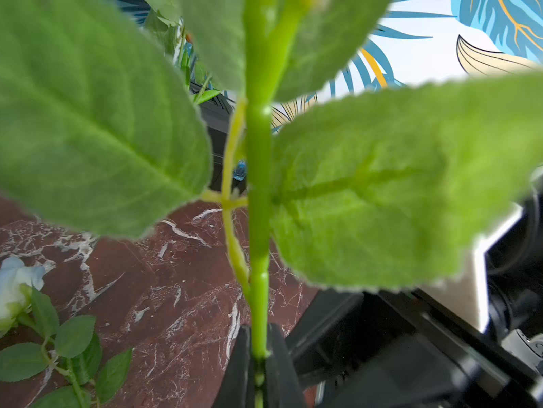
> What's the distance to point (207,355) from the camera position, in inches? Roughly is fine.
14 in
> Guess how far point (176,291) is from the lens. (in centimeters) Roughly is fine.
38 cm
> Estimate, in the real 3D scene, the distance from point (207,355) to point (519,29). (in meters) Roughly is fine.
0.83 m
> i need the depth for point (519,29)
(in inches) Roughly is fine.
19 in
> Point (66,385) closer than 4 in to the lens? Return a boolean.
false
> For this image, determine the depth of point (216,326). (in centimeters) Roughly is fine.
38 cm
